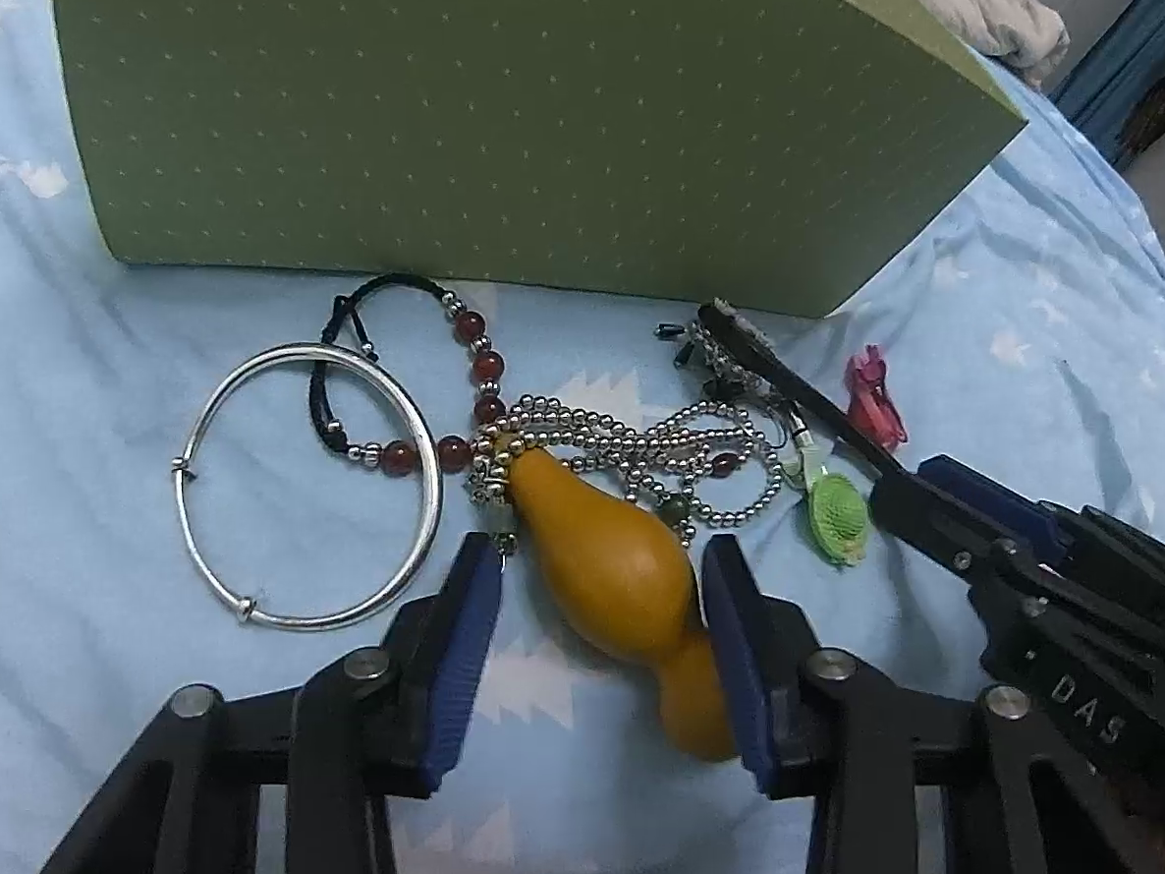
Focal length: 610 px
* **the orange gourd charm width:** 2.6 cm
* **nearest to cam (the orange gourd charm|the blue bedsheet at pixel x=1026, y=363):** The orange gourd charm
